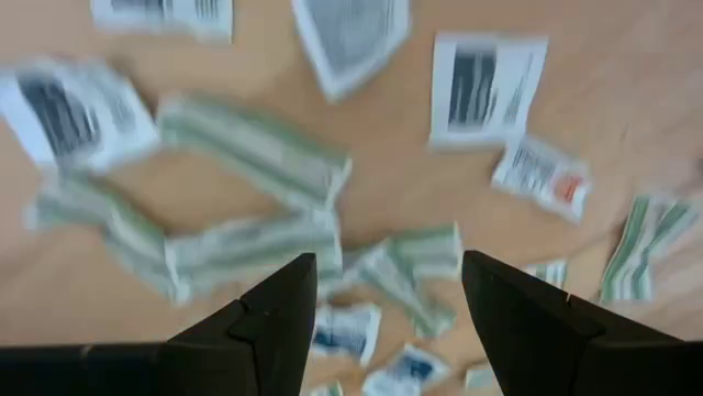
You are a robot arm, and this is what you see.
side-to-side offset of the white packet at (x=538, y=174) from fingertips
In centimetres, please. Right: 9.2 cm.
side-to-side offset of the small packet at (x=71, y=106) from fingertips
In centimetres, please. Left: 13.0 cm.
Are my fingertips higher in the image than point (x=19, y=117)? No.
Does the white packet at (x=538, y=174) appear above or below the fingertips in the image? Above.
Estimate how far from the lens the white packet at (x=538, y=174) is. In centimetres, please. Approx. 19.6 cm.
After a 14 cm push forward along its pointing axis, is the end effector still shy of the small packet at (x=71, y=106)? No.
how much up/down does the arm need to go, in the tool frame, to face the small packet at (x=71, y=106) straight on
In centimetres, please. Up: 4.2 cm.
